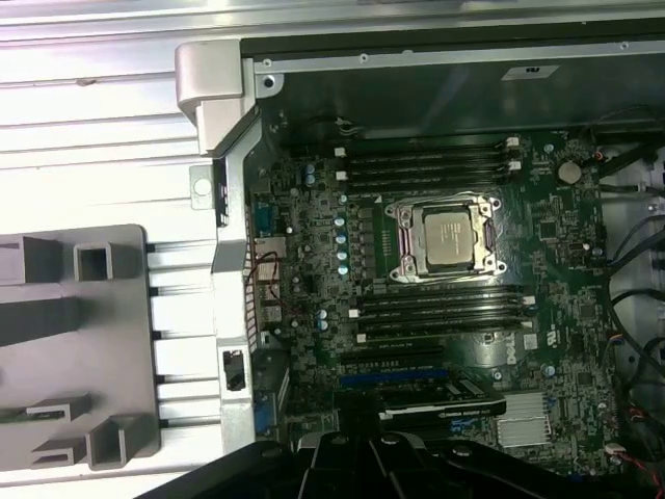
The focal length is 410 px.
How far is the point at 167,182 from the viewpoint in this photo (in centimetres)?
37.6

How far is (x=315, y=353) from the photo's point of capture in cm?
35.5

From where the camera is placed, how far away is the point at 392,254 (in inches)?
14.11

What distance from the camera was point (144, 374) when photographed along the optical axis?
364mm

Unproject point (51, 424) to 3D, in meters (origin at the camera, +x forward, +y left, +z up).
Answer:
(0.358, 0.246, -0.149)

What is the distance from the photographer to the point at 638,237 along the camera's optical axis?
36.3cm

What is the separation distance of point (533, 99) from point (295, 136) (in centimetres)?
18.1

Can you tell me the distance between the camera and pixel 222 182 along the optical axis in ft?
0.732

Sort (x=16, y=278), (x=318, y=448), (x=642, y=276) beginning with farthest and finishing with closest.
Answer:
(x=642, y=276), (x=16, y=278), (x=318, y=448)

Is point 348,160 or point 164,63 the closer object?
point 348,160

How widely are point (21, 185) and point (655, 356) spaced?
0.592 metres

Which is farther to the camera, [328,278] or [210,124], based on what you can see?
[328,278]

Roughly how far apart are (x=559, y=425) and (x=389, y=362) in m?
0.160

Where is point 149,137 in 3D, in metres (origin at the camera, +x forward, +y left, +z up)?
(0.377, 0.167, 0.109)

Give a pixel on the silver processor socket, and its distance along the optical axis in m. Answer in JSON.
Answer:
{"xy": [446, 237], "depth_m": 0.353}

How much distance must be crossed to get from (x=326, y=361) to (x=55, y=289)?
249 millimetres

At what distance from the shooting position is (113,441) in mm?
344

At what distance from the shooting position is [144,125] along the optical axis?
377mm
